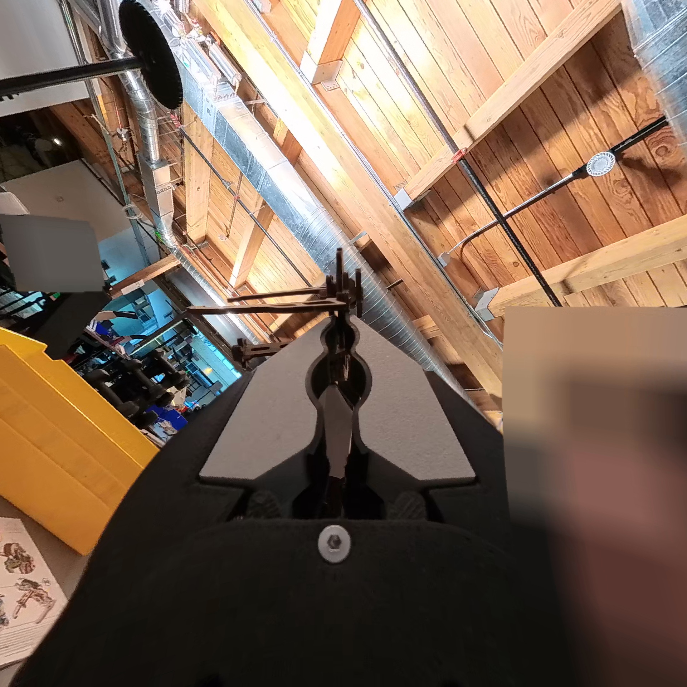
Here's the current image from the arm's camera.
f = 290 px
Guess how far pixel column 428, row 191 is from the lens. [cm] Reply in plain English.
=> Looking through the camera, pixel column 428, row 191 is about 257.8 centimeters away.
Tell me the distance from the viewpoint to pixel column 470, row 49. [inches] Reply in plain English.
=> Pixel column 470, row 49 has a depth from the camera of 72.7 inches.
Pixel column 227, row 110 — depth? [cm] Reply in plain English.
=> Pixel column 227, row 110 sits 243.4 centimeters from the camera.
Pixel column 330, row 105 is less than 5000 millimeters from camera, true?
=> yes
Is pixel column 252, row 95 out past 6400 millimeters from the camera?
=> no
